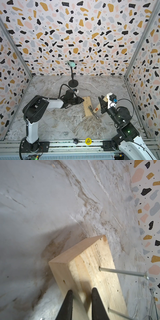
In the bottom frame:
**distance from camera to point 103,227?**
201 mm

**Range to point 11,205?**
85 mm

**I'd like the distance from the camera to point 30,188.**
99 mm

